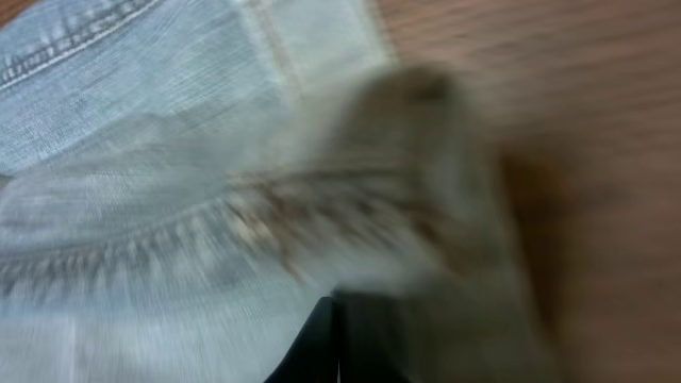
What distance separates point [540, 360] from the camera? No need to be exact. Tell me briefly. The depth is 10 centimeters.
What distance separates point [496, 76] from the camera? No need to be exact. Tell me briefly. The depth is 9 centimeters.
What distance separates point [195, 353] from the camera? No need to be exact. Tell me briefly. The depth is 13 centimeters.
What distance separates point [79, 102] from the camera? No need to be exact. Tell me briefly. The depth is 15 centimeters.
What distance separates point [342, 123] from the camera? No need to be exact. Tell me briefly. The depth is 11 centimeters.
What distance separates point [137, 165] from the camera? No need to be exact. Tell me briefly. The depth is 14 centimeters.
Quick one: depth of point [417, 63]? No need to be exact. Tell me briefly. 10 centimeters, roughly.
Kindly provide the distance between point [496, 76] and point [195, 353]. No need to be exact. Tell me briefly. roughly 14 centimeters
